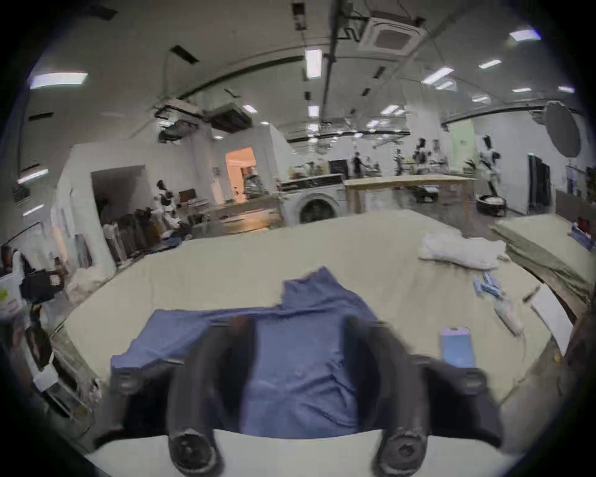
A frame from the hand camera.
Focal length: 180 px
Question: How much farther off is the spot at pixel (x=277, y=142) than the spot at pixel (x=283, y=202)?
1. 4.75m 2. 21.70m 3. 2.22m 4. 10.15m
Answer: 1

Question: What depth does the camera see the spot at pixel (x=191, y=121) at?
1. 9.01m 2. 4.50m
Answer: 2

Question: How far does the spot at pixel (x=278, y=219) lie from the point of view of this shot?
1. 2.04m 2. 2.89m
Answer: 1

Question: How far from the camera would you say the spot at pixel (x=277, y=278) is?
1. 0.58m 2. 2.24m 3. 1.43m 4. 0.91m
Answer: 1

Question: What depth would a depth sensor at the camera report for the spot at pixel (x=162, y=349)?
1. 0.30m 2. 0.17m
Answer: 1

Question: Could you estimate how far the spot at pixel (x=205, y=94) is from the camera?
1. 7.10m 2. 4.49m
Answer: 2

